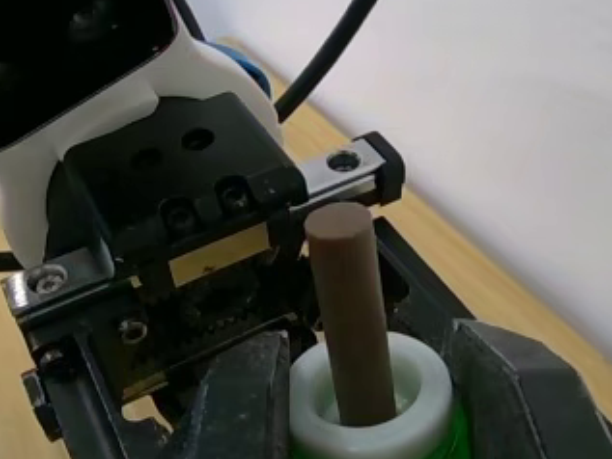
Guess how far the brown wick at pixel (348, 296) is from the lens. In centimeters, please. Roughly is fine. 8 centimeters from the camera.
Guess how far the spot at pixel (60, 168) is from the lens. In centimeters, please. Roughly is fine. 14 centimeters from the camera.
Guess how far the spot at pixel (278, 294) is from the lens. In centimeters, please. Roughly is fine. 14 centimeters from the camera.
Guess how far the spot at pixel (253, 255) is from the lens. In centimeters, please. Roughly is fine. 13 centimeters from the camera.
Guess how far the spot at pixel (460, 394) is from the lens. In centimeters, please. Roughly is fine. 9 centimeters from the camera.
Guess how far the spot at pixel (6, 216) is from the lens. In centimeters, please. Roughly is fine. 15 centimeters from the camera.
